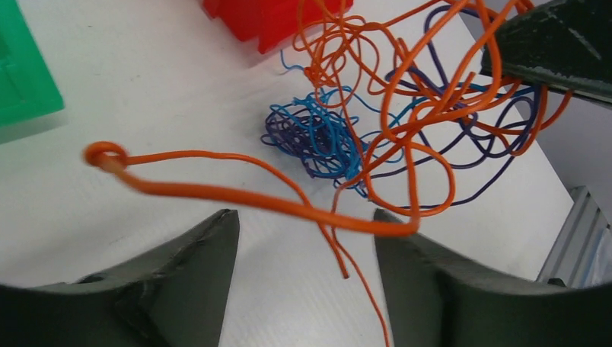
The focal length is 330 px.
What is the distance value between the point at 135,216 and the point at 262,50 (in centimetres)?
14.5

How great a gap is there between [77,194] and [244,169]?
10.3 cm

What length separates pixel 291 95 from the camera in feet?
0.921

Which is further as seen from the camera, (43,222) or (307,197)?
(307,197)

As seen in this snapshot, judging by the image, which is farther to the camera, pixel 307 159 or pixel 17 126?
pixel 307 159

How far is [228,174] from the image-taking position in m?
0.235

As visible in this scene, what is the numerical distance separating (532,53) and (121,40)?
0.240 m

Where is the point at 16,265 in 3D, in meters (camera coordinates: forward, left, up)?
(0.167, 0.149, -0.047)

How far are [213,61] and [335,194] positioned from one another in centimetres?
14.2

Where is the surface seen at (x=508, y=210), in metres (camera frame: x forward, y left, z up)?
(0.385, -0.238, -0.043)

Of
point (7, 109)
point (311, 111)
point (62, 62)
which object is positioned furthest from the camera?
point (311, 111)

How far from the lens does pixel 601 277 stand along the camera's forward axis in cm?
43.0

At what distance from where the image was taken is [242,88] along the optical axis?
260mm

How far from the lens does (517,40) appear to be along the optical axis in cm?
10.9

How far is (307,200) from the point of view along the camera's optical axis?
256mm

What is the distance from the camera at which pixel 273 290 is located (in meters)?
0.226

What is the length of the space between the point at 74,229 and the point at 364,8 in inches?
13.32

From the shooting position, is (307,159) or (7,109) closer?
(7,109)

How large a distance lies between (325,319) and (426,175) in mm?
176

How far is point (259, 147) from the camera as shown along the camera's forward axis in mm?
253

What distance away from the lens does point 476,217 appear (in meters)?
0.352

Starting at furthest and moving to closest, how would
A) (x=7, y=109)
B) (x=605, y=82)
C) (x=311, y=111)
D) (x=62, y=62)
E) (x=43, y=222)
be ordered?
(x=311, y=111) > (x=62, y=62) > (x=43, y=222) > (x=7, y=109) > (x=605, y=82)

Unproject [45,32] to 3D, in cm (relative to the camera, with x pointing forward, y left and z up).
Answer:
(20.4, 16.3, 8.8)
